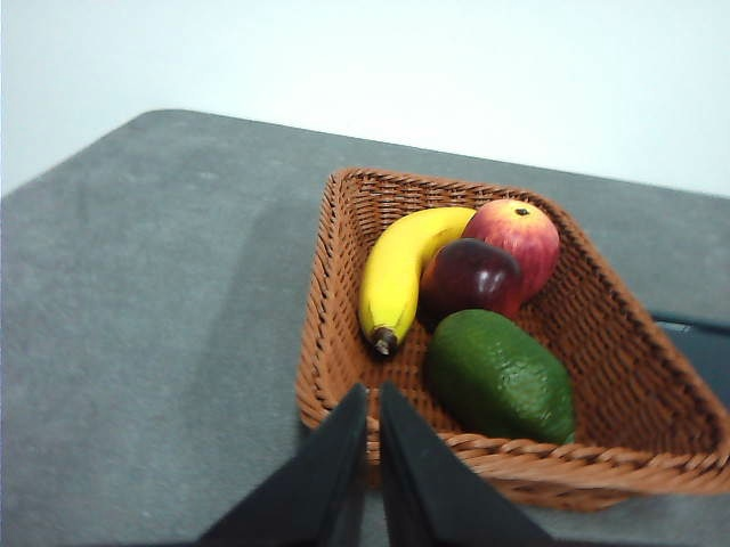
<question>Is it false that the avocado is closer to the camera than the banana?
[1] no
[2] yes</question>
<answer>[1]</answer>
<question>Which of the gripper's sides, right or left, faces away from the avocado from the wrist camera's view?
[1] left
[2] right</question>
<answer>[1]</answer>
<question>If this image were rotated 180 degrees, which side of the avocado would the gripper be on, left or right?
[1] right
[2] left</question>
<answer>[1]</answer>
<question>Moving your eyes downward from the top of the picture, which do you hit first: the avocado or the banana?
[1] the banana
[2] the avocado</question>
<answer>[1]</answer>
